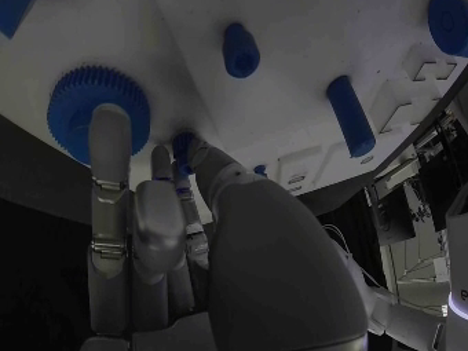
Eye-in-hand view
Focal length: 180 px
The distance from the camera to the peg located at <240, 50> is 2.2 inches.
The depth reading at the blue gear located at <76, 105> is 2.7 inches.
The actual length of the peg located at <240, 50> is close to 0.8 inches.
